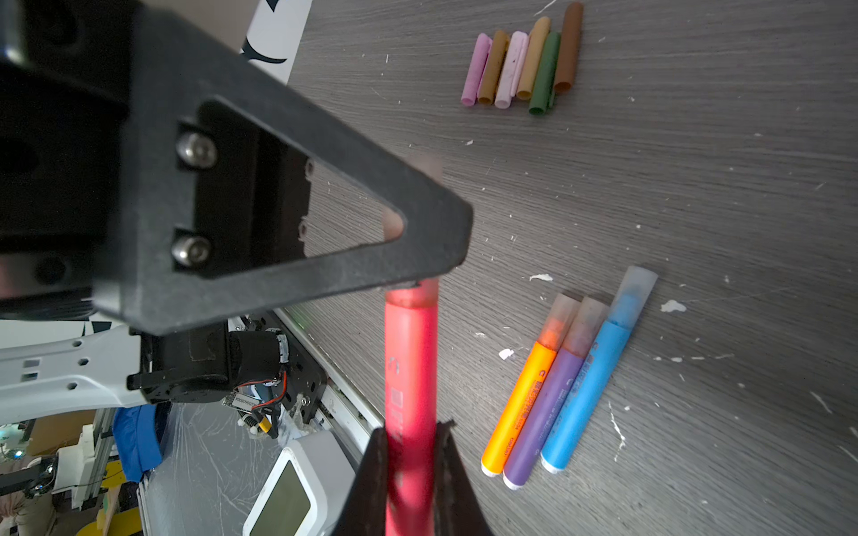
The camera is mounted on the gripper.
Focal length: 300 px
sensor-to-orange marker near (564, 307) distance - 20 centimeters
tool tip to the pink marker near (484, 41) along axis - 27 centimeters
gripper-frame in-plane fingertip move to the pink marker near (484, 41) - right by 7 centimeters; up by 14 centimeters
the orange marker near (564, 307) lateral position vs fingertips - right by 10 centimeters
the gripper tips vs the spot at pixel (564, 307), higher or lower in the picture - lower
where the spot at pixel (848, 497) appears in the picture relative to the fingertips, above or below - below
